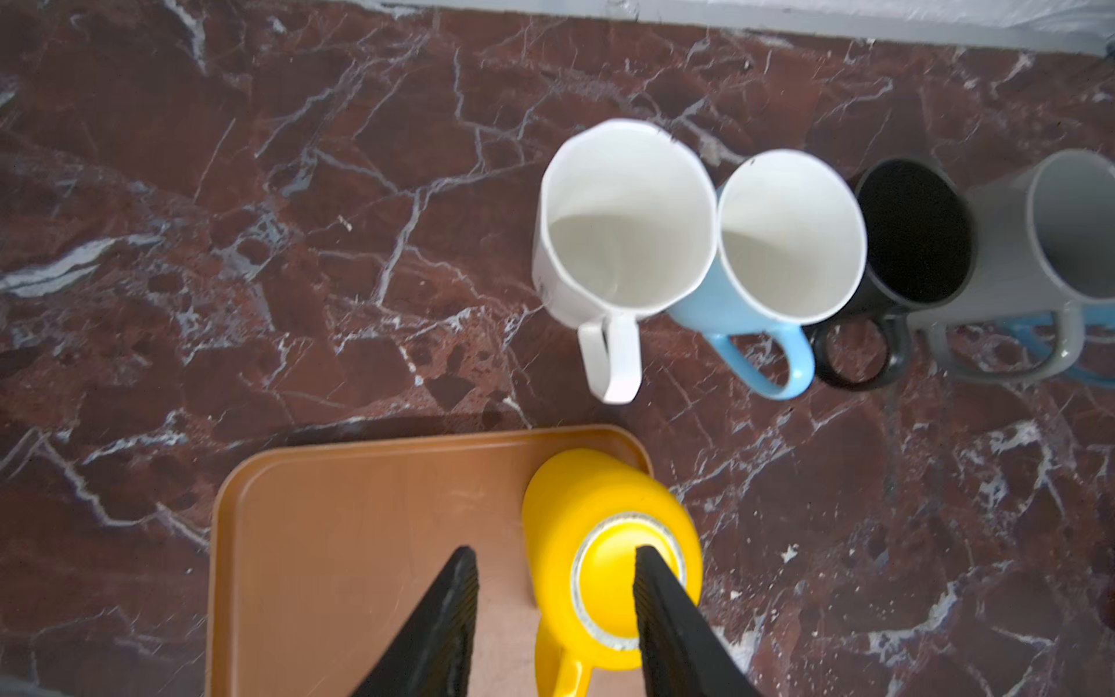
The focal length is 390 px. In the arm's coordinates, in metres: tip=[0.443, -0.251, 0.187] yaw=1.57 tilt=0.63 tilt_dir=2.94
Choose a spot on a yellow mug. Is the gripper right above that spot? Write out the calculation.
Yellow mug: at (602, 530)
Going straight down, the gripper lands at: (514, 468)
Error right in the picture: about 0.033 m
Error up in the picture: about -0.012 m
Picture right, in the arm's axes = (cos(yaw), sin(yaw)) = (cos(1.57), sin(1.57)) = (0.001, 1.000)
Picture up, in the arm's axes = (-sin(yaw), cos(yaw)) = (-1.000, 0.001)
Move = error right * picture right + error up * picture up = 0.033 * (0.001, 1.000) + (-0.012) * (-1.000, 0.001) = (0.012, 0.033) m
Goal = tip + move = (0.443, -0.251) + (0.012, 0.033) = (0.455, -0.218) m
Length of the move = sqrt(0.012^2 + 0.033^2) = 0.035 m
Lined up (within 0.02 m)? 0.035 >= 0.02, so no
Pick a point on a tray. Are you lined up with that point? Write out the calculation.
Tray: at (361, 544)
Going straight down, the gripper lands at: (514, 468)
Error right in the picture: about -0.095 m
Error up in the picture: about -0.041 m
Picture right, in the arm's axes = (cos(yaw), sin(yaw)) = (cos(1.57), sin(1.57)) = (0.001, 1.000)
Picture up, in the arm's axes = (-sin(yaw), cos(yaw)) = (-1.000, 0.001)
Move = error right * picture right + error up * picture up = -0.095 * (0.001, 1.000) + (-0.041) * (-1.000, 0.001) = (0.041, -0.095) m
Goal = tip + move = (0.443, -0.251) + (0.041, -0.095) = (0.484, -0.346) m
Length of the move = sqrt(0.041^2 + (-0.095)^2) = 0.103 m
Lined up (within 0.02 m)? 0.103 >= 0.02, so no
